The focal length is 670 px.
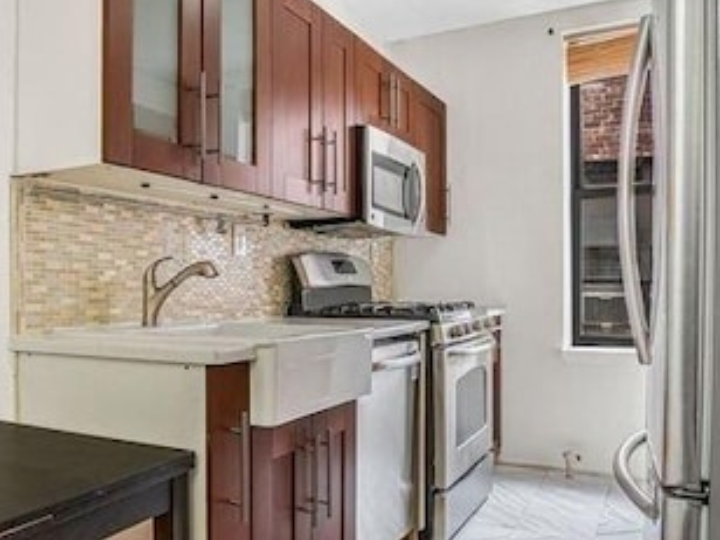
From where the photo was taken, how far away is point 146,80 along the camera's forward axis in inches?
65.4

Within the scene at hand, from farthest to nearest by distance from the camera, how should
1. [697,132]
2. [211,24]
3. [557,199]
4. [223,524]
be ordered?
[557,199] → [211,24] → [223,524] → [697,132]

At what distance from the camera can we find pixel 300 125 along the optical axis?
2.42 metres

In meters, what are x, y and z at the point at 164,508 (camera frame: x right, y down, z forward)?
(-0.38, 0.47, 1.24)

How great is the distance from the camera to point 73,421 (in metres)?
1.53

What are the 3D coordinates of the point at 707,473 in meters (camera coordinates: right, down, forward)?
(0.45, 0.28, 0.99)

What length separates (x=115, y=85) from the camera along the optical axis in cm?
152

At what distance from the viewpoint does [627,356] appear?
3.74 meters

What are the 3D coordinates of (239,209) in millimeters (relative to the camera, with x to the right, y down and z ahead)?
(-482, -236, 2562)

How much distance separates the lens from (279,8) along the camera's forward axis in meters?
2.27

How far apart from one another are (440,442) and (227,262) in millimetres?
1092

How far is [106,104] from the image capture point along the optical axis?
4.92 feet

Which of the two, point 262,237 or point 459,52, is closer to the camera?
point 262,237

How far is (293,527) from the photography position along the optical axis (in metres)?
1.71

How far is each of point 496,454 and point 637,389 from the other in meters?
0.80

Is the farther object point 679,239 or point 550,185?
point 550,185

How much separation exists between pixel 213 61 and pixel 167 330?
811 millimetres

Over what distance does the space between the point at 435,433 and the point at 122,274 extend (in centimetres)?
137

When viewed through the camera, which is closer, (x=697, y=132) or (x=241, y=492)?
(x=697, y=132)

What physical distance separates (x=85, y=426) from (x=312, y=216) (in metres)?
1.56

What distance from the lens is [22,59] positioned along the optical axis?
5.33ft

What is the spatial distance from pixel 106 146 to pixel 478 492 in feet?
7.74

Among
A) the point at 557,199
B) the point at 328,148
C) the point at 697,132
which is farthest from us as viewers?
the point at 557,199
